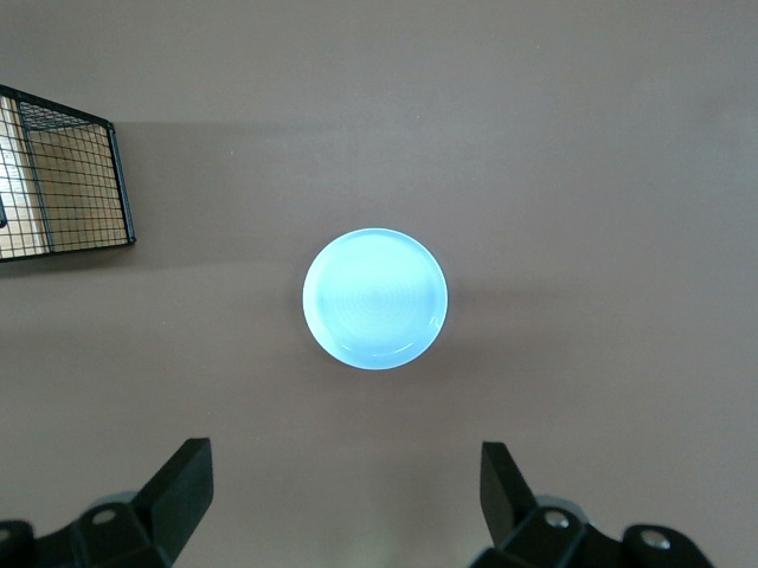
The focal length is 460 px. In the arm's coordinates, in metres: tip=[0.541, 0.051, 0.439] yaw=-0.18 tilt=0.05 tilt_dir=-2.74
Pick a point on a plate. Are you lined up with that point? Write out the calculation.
Plate: pixel (374, 289)
Where the gripper would land: (383, 284)
Gap right in the image ≈ -0.011 m
Gap up in the image ≈ -0.006 m
Image right, in the arm's axes = (cos(yaw), sin(yaw)) = (cos(-0.18), sin(-0.18)) = (0.984, -0.179)
Image up, in the arm's axes = (-sin(yaw), cos(yaw)) = (0.179, 0.984)
Move = gap right × image right + gap up × image up = -0.011 × (0.984, -0.179) + (-0.006) × (0.179, 0.984) = (-0.012, -0.004) m
Goal = tip + move = (0.541, 0.051) + (-0.012, -0.004) = (0.529, 0.047) m
Distance to move = √((-0.012)² + (-0.004)²) = 0.013 m
Lined up (within 0.02 m)? 0.013 < 0.02, so yes
